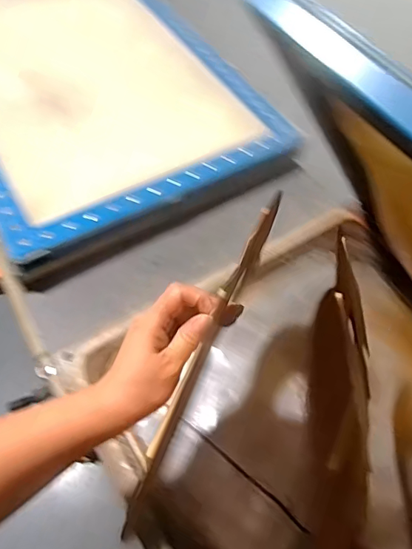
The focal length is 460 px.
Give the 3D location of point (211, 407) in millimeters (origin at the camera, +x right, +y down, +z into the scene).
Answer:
(3, 160, 579)

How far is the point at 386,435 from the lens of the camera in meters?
0.59

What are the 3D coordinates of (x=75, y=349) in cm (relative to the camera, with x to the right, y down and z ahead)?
(-16.6, 9.3, 57.6)

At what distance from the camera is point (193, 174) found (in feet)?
2.30

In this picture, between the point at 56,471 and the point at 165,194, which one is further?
the point at 165,194

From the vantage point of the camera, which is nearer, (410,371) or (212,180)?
(410,371)

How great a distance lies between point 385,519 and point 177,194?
481mm

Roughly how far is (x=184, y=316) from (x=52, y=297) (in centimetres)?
32.5

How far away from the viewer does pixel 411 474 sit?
0.57 meters

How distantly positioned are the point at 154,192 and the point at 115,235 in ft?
0.28

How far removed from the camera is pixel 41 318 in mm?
658

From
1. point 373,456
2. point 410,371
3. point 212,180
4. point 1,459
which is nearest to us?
point 1,459

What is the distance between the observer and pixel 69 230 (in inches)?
24.69

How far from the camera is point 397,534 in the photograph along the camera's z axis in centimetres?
54.4

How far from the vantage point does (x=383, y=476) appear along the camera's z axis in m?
0.57

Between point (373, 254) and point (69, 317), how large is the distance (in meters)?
0.46

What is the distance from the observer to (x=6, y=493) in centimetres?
34.9

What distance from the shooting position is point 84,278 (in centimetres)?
66.7

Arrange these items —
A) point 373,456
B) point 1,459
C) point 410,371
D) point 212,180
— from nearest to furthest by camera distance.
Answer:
point 1,459 → point 373,456 → point 410,371 → point 212,180

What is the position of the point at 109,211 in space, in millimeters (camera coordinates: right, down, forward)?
(-140, -91, 645)

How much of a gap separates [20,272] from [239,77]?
1.735 feet

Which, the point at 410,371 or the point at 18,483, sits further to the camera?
the point at 410,371

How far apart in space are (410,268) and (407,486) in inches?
9.88
